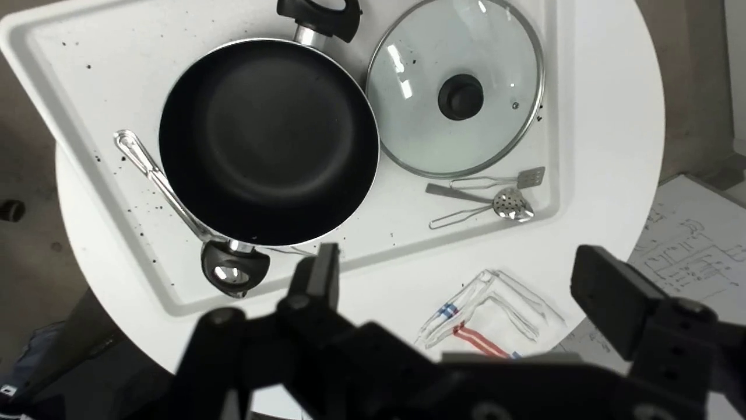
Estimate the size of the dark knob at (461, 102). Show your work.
Real size ~ 6.1 cm
Edges: (461, 74), (461, 119)
Apparent size = 119 - 74 = 45 px
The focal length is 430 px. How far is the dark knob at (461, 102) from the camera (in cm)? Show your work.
Distance = focal length * real size / apparent size = 430 * 6.1 / 45 = 58.3 cm
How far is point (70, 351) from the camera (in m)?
1.177
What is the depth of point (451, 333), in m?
0.790
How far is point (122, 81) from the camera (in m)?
0.531
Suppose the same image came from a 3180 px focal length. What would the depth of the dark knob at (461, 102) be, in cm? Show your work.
Distance = focal length * real size / apparent size = 3180 * 6.1 / 45 = 431.1 cm
